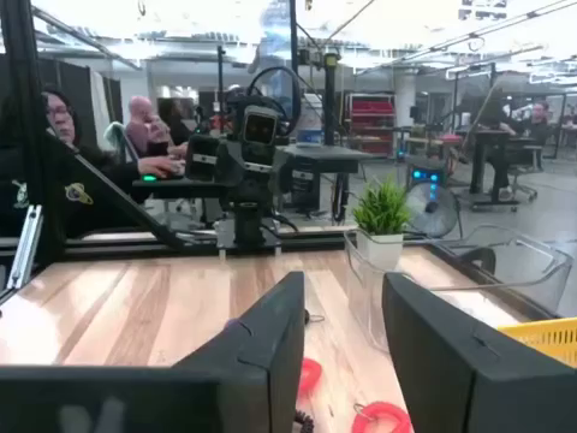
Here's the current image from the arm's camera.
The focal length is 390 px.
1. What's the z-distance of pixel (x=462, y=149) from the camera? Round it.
433 centimeters.
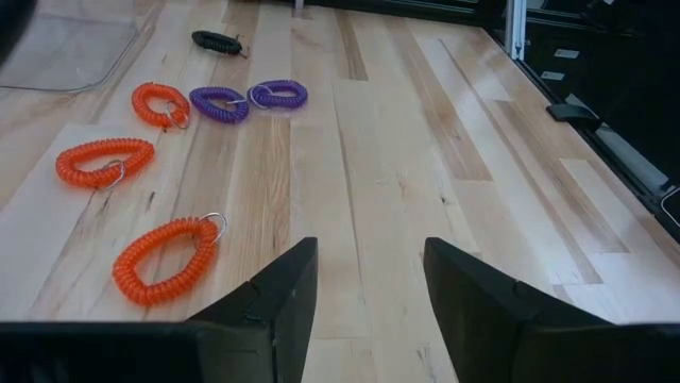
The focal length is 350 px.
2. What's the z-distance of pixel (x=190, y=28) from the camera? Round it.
42 centimeters.
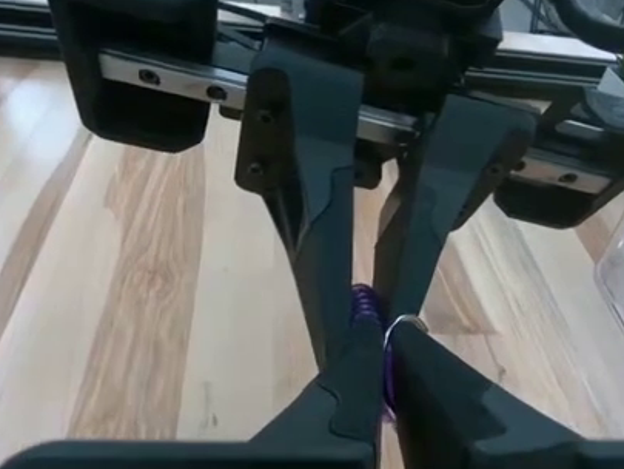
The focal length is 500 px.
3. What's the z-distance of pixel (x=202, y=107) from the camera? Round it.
17 centimeters.
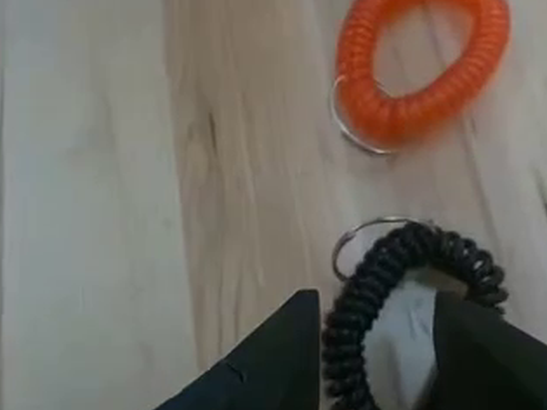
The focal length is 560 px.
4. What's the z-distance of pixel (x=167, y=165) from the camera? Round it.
15 centimeters.
